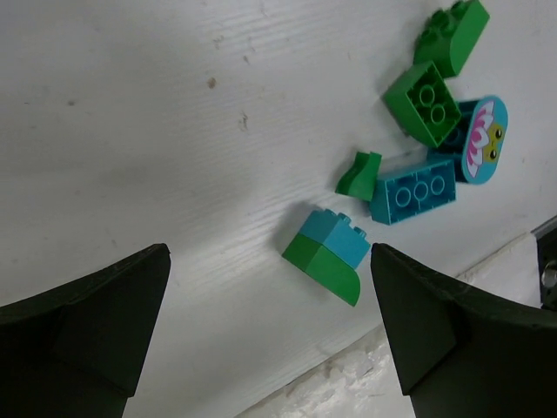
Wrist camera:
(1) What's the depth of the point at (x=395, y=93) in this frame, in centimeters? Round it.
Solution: Depth: 23 cm.
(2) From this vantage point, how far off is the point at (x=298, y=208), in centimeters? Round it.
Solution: Somewhere near 22 cm.
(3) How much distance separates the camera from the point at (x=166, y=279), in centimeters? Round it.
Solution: I'd estimate 15 cm.
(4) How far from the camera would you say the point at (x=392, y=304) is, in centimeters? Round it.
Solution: Roughly 12 cm.
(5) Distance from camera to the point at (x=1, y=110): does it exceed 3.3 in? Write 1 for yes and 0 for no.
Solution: 1
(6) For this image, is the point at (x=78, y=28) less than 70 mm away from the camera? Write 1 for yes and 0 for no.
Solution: 0
